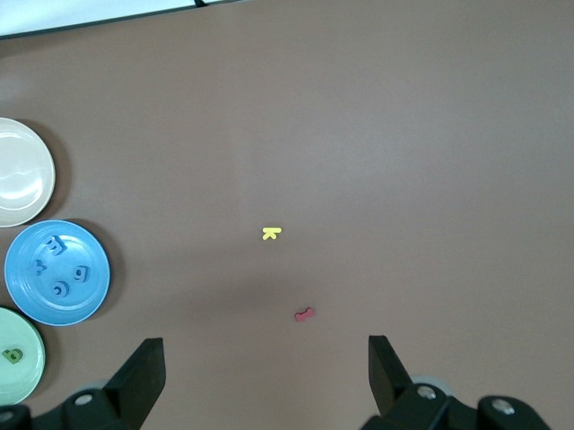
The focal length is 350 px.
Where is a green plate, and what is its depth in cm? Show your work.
Position in the image: (22, 354)
Endpoints: (22, 317), (22, 399)
Size in pixels = 399 - 317 = 82 px
True size: about 16.2 cm
Distance = focal length * true size / size in pixels = 350 * 16.2 / 82 = 69.1 cm
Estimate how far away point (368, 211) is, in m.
0.631
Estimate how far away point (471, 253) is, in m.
0.628
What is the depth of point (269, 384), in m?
0.663
